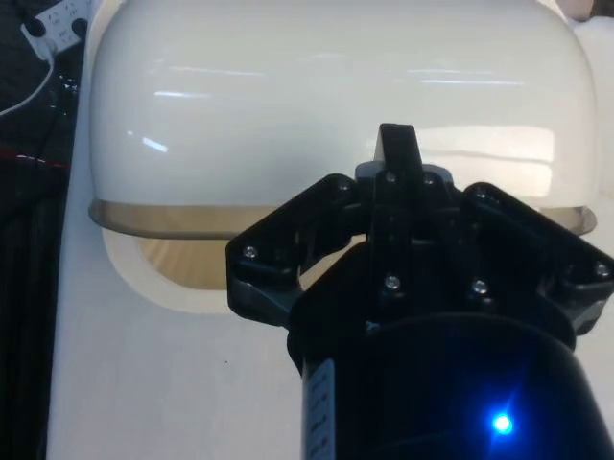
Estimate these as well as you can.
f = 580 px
I'd like the distance from the camera to the dome located at (337, 86). I need it in mm. 315 mm.
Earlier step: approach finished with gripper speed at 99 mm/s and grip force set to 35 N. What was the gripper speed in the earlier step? 99 mm/s
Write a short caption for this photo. Black gripper over a glossy white rounded lid
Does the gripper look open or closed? Closed
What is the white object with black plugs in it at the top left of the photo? A power strip
